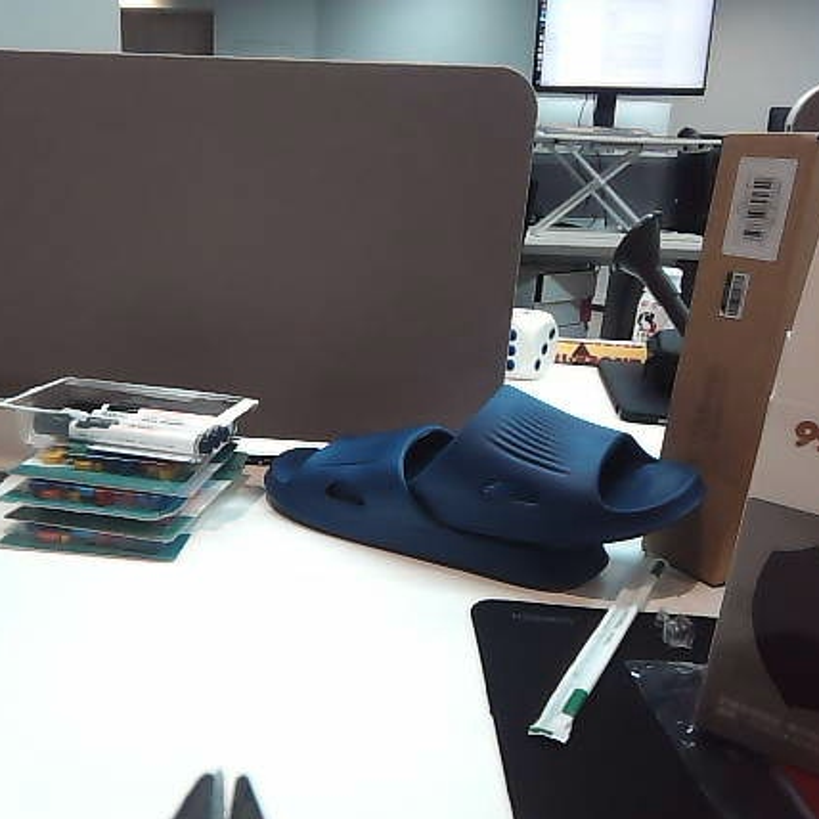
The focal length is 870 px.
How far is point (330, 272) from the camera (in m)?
0.758
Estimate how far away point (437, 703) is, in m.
0.459
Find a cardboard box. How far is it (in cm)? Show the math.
Pixel: (777, 180)
Endpoints: (705, 580), (804, 135)
Apparent size = sqrt((804 - 705)^2 + (580 - 135)^2) = 456 px
Physical size ≈ 29.4 cm
Distance from the camera = focal length * physical size / apparent size = 870 * 29.4 / 456 = 56.1 cm
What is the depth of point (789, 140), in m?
0.525
